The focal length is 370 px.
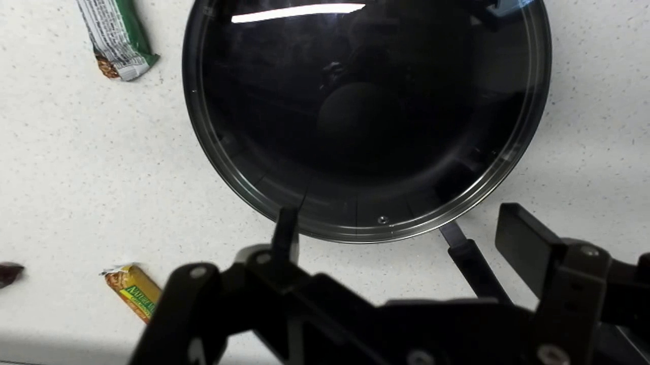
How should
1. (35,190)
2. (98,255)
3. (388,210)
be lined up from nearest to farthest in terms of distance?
(388,210)
(35,190)
(98,255)

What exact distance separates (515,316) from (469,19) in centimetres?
28.2

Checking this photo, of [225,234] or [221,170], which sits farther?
[225,234]

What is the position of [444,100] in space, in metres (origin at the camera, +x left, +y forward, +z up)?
(-0.106, 0.340, 0.072)

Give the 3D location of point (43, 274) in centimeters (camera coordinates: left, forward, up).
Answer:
(37.9, 49.4, -12.9)

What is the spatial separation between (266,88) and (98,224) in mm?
280

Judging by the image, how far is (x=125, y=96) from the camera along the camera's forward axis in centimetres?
36.7

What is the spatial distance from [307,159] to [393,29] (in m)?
0.149

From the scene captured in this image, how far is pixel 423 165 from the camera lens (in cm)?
37.4

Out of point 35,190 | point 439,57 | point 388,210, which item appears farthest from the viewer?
point 35,190

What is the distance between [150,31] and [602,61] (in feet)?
1.322

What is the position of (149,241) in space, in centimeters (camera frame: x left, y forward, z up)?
(22.0, 45.6, -7.7)

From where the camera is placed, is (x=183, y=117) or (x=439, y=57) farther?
(x=183, y=117)

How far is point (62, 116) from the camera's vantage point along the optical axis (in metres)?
0.381

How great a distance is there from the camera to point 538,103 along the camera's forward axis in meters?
0.283

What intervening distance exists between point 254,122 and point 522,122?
0.237m

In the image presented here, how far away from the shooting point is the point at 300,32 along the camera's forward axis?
321mm

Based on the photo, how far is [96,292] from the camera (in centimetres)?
50.5

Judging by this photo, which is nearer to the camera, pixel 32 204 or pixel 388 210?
pixel 388 210

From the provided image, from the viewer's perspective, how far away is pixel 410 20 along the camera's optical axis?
311 millimetres

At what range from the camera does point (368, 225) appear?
36.4cm

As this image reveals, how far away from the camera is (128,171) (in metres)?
0.409

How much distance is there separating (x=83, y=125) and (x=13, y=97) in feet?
0.229
